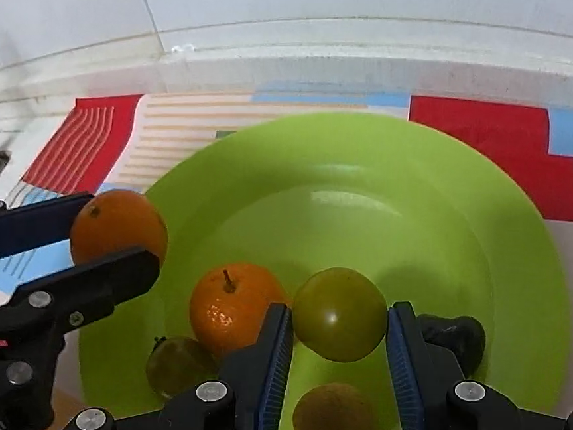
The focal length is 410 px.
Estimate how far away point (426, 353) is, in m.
0.090
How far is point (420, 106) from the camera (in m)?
0.237
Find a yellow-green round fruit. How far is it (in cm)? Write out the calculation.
Location: (338, 322)
Opposite edges: (300, 287), (380, 342)
Span in pixels = sqrt((380 - 300)^2 + (342 - 287)^2) = 97 px
Real span ≈ 2.8 cm
Distance from the camera = focal length * real span / span in pixels = 410 * 2.8 / 97 = 11.8 cm
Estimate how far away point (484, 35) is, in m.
0.218
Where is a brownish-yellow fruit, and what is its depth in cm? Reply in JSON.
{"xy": [333, 419], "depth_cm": 12.0}
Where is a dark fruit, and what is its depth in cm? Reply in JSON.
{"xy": [456, 334], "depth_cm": 13.1}
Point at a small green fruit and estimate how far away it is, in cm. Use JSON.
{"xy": [174, 365], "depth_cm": 13.6}
